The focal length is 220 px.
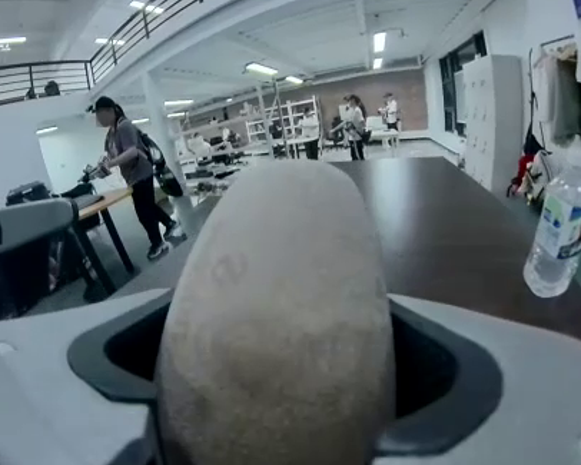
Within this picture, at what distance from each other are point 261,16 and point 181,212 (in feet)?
10.052

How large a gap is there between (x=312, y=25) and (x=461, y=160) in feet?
12.309

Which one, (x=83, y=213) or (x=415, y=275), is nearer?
(x=415, y=275)

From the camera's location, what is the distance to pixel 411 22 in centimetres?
259.0

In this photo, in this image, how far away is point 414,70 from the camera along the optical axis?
4883mm

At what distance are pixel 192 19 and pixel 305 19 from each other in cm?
168.9

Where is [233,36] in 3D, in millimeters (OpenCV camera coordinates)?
(-820, -2886, 2314)

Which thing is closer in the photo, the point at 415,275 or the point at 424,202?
the point at 415,275

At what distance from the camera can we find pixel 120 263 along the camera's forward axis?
194.9cm

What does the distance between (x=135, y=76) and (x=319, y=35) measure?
348.7 cm

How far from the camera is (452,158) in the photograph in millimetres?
4368

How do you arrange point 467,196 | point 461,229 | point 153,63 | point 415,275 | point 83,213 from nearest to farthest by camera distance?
point 415,275, point 461,229, point 467,196, point 83,213, point 153,63

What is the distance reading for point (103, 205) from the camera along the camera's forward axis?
1.230 m

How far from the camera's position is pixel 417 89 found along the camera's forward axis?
514.9 centimetres

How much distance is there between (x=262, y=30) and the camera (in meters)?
2.431

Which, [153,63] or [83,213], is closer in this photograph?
[83,213]

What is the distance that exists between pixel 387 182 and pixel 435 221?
1.045 feet

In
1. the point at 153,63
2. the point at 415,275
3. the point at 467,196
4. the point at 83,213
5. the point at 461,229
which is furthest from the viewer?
the point at 153,63

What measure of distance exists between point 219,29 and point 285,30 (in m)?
1.317

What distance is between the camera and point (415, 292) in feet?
1.015

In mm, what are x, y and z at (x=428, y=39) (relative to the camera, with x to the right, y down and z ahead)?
(3501, -4386, 3428)

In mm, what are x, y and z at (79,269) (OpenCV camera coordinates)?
(-1873, 442, 1483)

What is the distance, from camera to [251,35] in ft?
8.240
